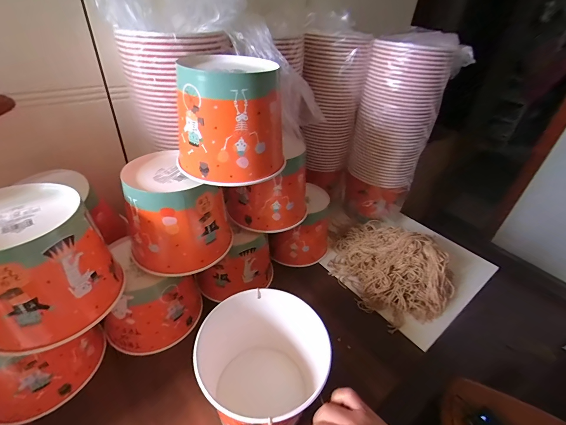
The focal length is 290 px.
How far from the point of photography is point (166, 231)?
1.287 ft

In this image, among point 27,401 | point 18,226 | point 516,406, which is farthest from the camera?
point 516,406

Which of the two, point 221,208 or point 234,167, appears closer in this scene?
point 234,167

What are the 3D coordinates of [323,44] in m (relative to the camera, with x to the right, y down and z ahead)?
(0.085, -0.349, 0.595)

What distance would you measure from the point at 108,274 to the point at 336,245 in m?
0.50

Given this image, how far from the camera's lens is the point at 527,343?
159.6 cm

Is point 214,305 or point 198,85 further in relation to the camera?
point 214,305

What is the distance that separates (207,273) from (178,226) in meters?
0.17

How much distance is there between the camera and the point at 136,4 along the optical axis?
39.0cm

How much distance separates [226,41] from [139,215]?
0.963 ft

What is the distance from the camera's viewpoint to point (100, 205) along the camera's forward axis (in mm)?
489

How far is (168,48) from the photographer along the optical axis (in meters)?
0.40

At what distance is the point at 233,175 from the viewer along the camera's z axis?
378mm

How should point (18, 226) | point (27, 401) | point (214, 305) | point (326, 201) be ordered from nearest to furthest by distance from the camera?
point (18, 226)
point (27, 401)
point (214, 305)
point (326, 201)

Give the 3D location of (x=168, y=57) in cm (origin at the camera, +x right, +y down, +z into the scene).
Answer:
(-16.3, -22.1, 40.9)

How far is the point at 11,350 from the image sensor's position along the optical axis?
322mm

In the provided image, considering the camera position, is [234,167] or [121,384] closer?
[234,167]

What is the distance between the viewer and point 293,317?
1.361 ft

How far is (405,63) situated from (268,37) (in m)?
0.29

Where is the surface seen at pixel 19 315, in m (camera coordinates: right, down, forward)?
(-0.275, 0.108, 0.300)

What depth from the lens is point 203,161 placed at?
374 mm

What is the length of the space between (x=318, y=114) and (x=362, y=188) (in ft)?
1.09

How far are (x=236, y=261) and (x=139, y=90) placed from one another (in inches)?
12.37
